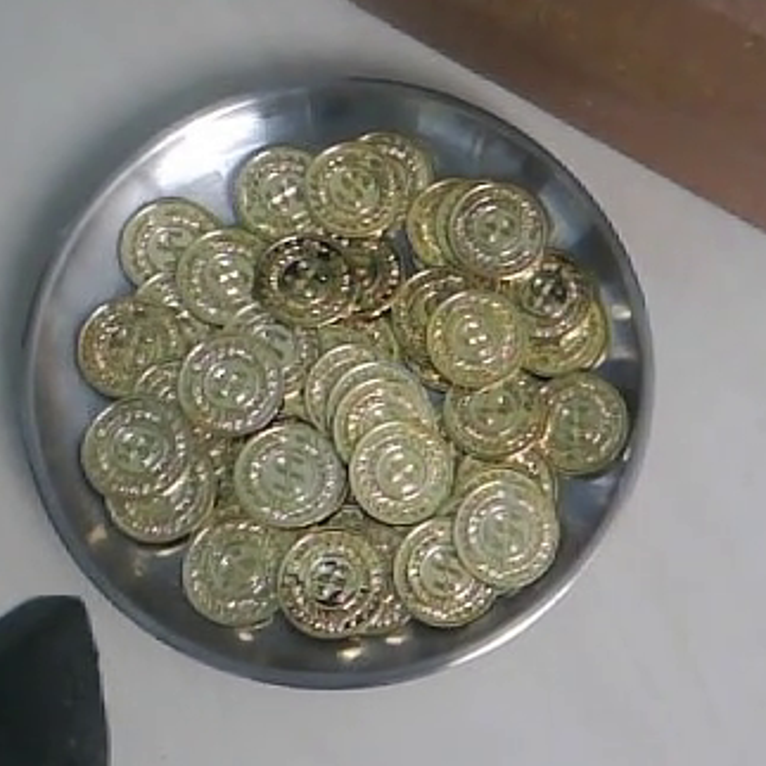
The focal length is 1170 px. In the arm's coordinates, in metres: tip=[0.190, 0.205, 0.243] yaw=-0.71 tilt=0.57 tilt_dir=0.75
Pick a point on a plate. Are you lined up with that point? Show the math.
Plate: pixel (65, 292)
Going straight down, the gripper lands at: (443, 612)
Offset right in the image: about -0.126 m
Offset up in the image: about 0.102 m
Image right, in the arm's axes = (cos(yaw), sin(yaw)) = (cos(-0.71), sin(-0.71)) = (0.758, -0.652)
Image up, in the arm's axes = (-sin(yaw), cos(yaw)) = (0.652, 0.758)
Move = offset right * image right + offset up * image up = -0.126 * (0.758, -0.652) + 0.102 * (0.652, 0.758) = (-0.029, 0.159) m
New position = tip + move = (0.190, 0.205) + (-0.029, 0.159) = (0.161, 0.364) m
Distance to move = sqrt((-0.029)^2 + 0.159^2) = 0.162 m
Lined up (within 0.02 m)? 0.162 >= 0.02, so no
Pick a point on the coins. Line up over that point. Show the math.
Coins: pixel (352, 411)
Going straight down, the gripper lands at: (443, 612)
Offset right in the image: about -0.031 m
Offset up in the image: about 0.064 m
Image right, in the arm's axes = (cos(yaw), sin(yaw)) = (cos(-0.71), sin(-0.71)) = (0.758, -0.652)
Image up, in the arm's axes = (-sin(yaw), cos(yaw)) = (0.652, 0.758)
Move = offset right * image right + offset up * image up = -0.031 * (0.758, -0.652) + 0.064 * (0.652, 0.758) = (0.018, 0.069) m
New position = tip + move = (0.190, 0.205) + (0.018, 0.069) = (0.208, 0.274) m
Distance to move = sqrt(0.018^2 + 0.069^2) = 0.071 m
Lined up before moving (within 0.02 m)? 0.071 >= 0.02, so no
